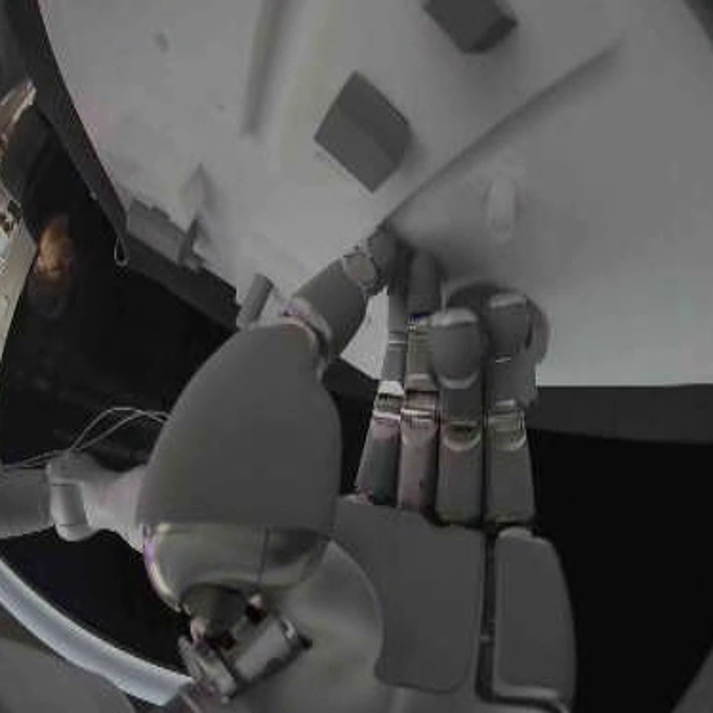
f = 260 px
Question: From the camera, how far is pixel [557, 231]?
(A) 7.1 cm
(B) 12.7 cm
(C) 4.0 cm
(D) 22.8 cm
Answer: A

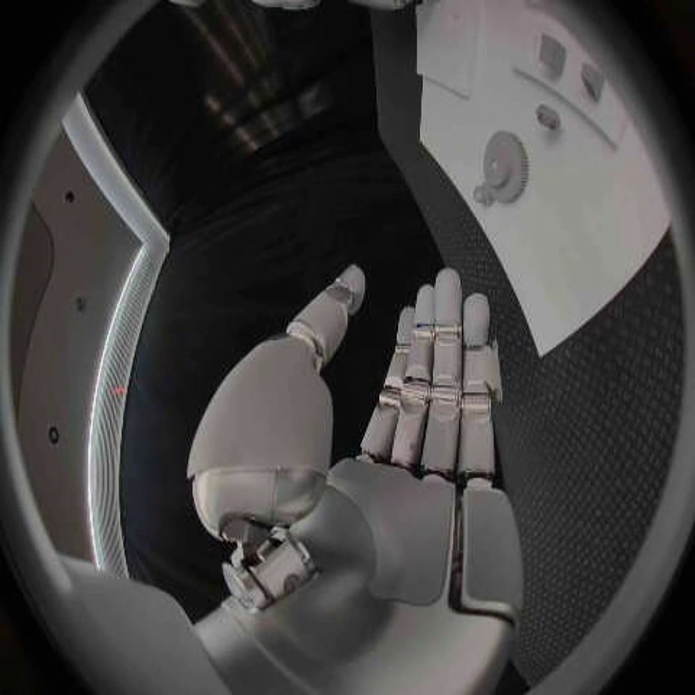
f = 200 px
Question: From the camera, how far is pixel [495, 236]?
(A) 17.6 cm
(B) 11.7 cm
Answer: A

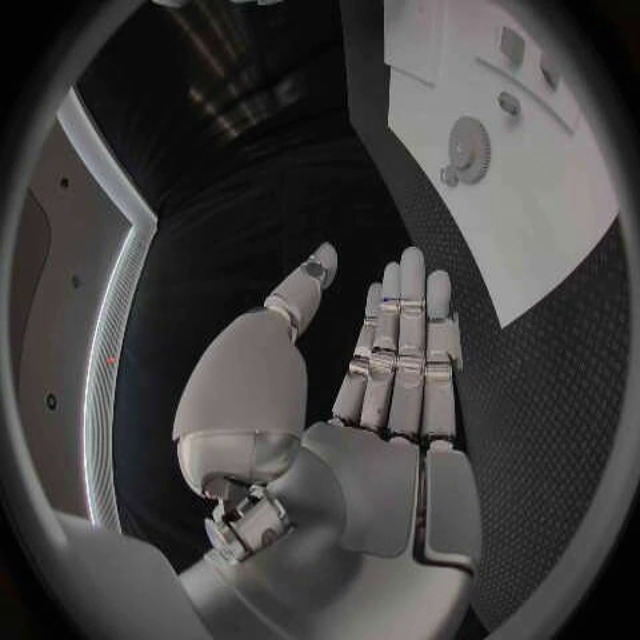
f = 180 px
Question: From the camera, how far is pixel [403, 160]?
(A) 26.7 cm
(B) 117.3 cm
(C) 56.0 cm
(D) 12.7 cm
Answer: A

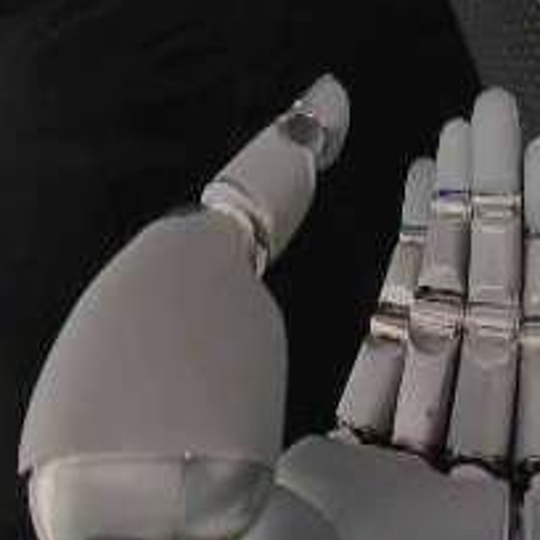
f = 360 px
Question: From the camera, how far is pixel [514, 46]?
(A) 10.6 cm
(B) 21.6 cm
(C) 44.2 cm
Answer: B

